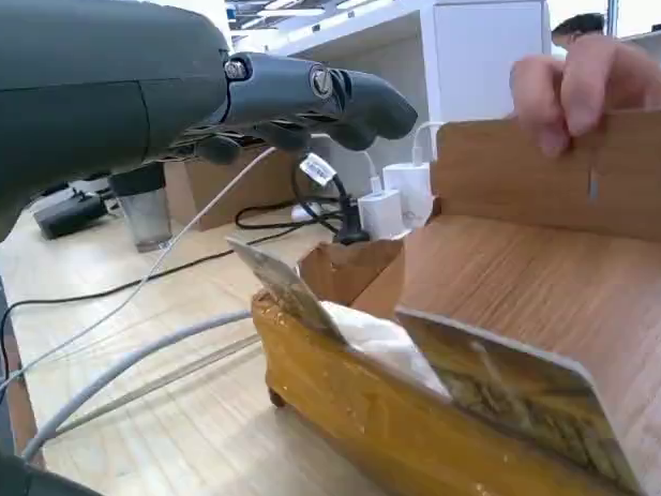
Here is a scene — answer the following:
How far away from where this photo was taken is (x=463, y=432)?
0.474 ft

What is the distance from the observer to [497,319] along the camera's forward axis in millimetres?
222

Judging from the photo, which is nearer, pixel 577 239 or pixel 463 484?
pixel 463 484

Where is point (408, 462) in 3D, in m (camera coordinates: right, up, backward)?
(0.029, -0.079, -0.171)

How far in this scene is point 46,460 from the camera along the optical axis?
0.239 m

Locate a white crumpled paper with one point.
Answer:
(379, 342)

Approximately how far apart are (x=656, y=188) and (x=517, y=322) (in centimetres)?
8.8

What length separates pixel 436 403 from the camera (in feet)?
0.502

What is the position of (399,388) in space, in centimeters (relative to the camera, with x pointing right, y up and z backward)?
(2.4, -5.0, -16.5)

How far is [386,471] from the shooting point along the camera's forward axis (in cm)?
18.8

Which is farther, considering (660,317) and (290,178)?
(290,178)

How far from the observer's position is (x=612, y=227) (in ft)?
0.782

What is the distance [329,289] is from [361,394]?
8.1 cm

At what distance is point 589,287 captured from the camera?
0.716 ft

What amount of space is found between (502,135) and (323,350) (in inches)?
6.27

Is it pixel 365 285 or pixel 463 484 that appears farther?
pixel 365 285

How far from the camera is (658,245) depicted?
224 mm

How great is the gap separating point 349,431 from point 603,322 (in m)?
0.116
